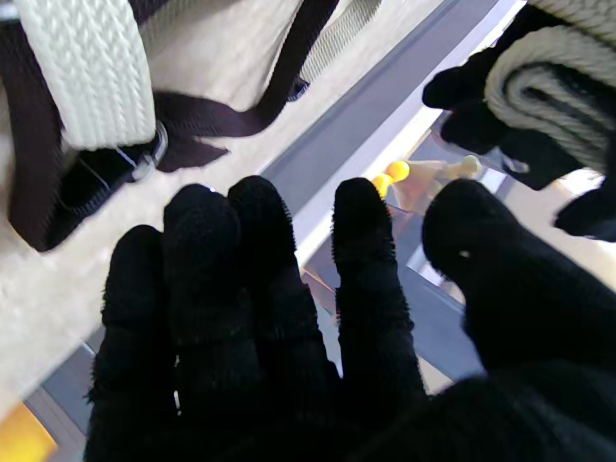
Distance, the point at (553, 392) to the point at (39, 153)?
Options: 5.0 inches | 13.5 inches | 8.2 inches
8.2 inches
Depth reading at the point at (39, 153)?
Options: 6.4 inches | 49.4 inches | 25.1 inches | 12.7 inches
6.4 inches
Is the gap between the camera and the point at (16, 233) smaller than 4 inches?
Options: No | Yes
No
Of the two, the point at (553, 392) and the point at (70, 109), which one is farther back?
Options: the point at (70, 109) | the point at (553, 392)
the point at (70, 109)
How much distance separates the camera from the point at (66, 235)?
Options: 8.0 inches | 11.7 inches
8.0 inches
What depth does the camera see the point at (104, 90) at?
Options: 7.8 inches | 3.6 inches | 17.1 inches
3.6 inches
In three-dimensional space, how far apart are the point at (70, 109) and the point at (104, 90)?
Options: 2.0 inches | 0.9 inches | 4.4 inches | 0.4 inches
0.4 inches
